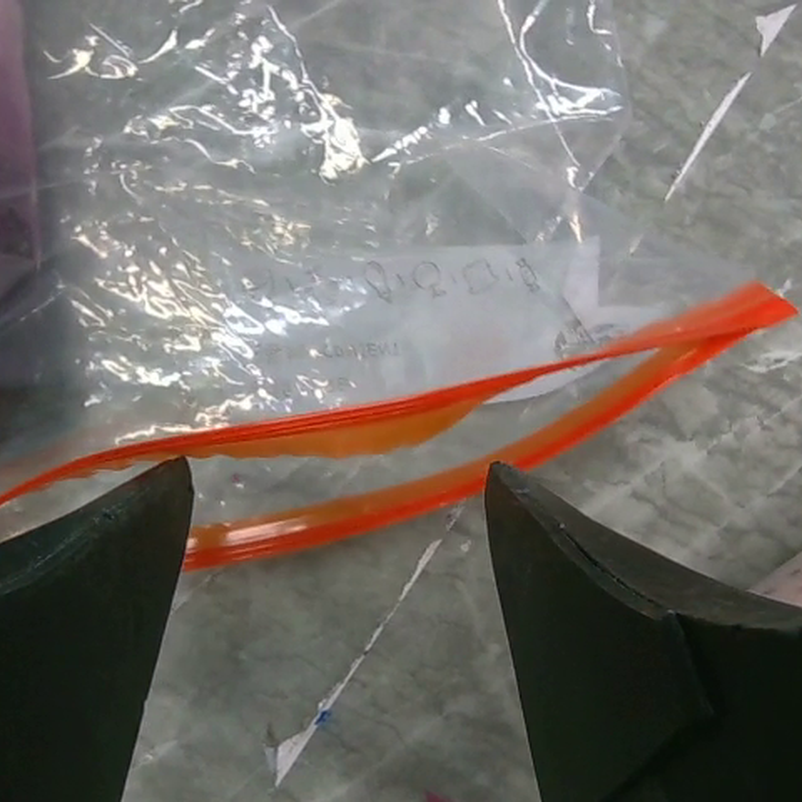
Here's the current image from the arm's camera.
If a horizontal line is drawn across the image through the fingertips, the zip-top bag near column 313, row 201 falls above it.
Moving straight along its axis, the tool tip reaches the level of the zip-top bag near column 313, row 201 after 0.096 m.
